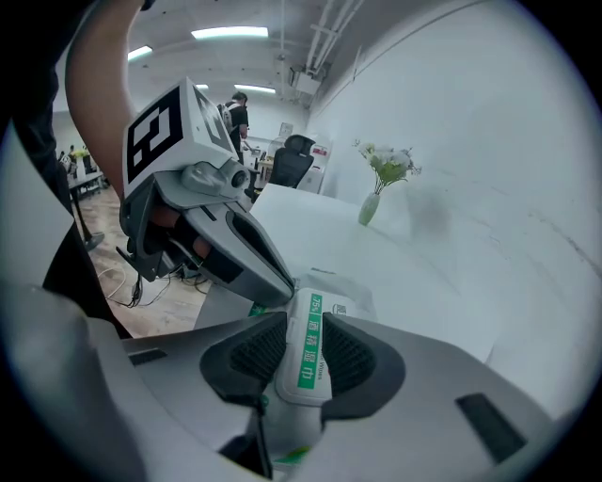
**Question:** If you measured from the camera, how much farther would the surface at x=364, y=122 be than the surface at x=293, y=265 (inches)? No need to be exact. Return JSON.
**Answer:** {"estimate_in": 31}

**Question:** Nearer to camera: the surface at x=389, y=173, or the surface at x=186, y=278? Return JSON.
**Answer:** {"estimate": "surface at x=389, y=173"}

**Question:** Looking at this photo, would you say the surface at x=200, y=223 is nearer to the camera than the surface at x=395, y=171? Return JSON.
**Answer:** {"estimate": true}

**Question:** How far off is the surface at x=331, y=157 from whoever took this picture (inches)? No need to be exact. Return JSON.
**Answer:** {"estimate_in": 70}

**Question:** Please give distance of the surface at x=186, y=278 from the surface at x=395, y=171. In inches, please. No need to be exact. Return JSON.
**Answer:** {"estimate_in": 63}

**Question:** Tell me how far it is between the surface at x=293, y=265 and the surface at x=364, y=122. In inches, please. No need to be exact. Return JSON.
**Answer:** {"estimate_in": 60}

